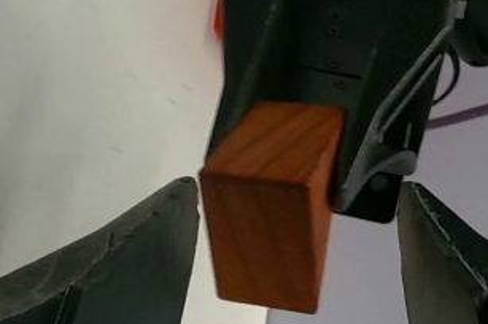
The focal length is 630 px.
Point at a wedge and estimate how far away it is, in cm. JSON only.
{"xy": [267, 204], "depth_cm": 15.5}
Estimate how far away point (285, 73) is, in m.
0.21
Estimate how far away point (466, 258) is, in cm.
9.5
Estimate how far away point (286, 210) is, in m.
0.15
